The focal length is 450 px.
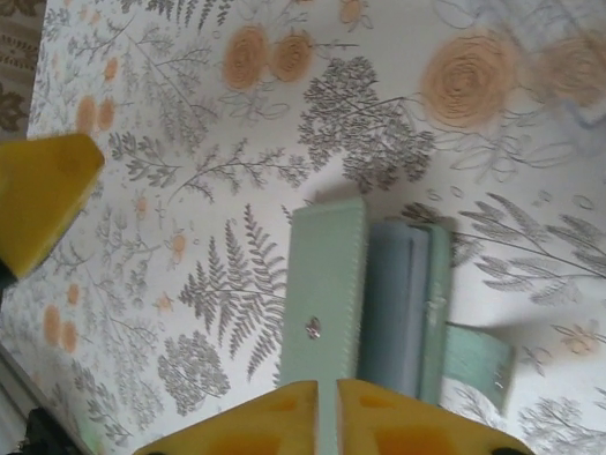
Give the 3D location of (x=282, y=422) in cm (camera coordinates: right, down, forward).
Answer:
(-0.3, 3.1, 7.2)

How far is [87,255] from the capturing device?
0.403 m

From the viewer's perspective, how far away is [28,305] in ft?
1.594

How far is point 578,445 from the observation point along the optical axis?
0.151 metres

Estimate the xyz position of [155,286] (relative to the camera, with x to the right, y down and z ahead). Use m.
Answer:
(-0.107, 0.043, 0.330)

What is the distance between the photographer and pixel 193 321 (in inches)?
11.72

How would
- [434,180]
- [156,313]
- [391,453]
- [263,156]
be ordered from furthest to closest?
1. [156,313]
2. [263,156]
3. [434,180]
4. [391,453]

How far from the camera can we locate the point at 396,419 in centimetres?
7.2

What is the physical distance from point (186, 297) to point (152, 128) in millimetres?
132

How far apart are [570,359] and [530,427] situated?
0.099ft

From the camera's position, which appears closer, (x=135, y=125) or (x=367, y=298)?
(x=367, y=298)

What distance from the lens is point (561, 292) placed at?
0.158m

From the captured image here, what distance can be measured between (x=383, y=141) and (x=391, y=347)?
9.4cm

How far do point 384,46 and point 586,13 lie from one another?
0.085 meters

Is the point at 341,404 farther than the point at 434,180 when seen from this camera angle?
No

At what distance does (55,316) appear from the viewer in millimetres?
439

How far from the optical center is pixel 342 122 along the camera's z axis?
0.746ft

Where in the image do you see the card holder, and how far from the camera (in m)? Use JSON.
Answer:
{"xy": [359, 299], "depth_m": 0.169}
